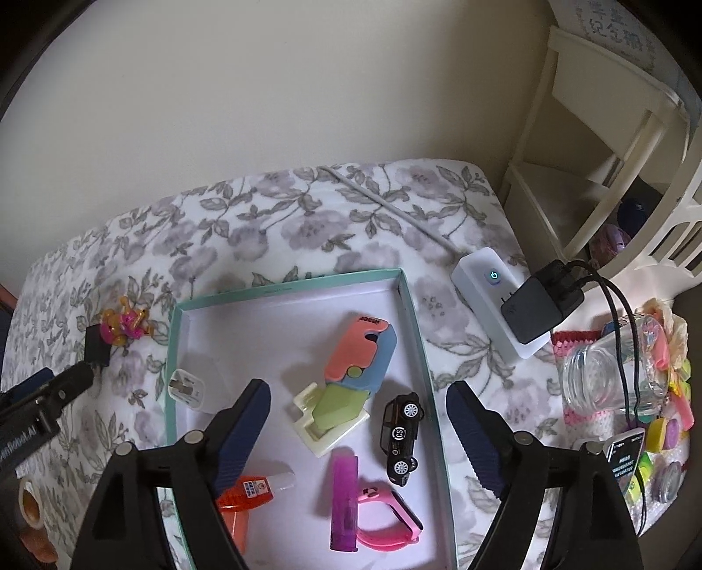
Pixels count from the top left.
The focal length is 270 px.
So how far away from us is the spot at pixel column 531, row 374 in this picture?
I'd estimate 22.4 cm.

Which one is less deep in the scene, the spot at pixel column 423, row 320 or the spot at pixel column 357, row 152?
The closer one is the spot at pixel column 423, row 320.

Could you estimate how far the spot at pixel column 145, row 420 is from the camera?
Depth: 21.0 cm.

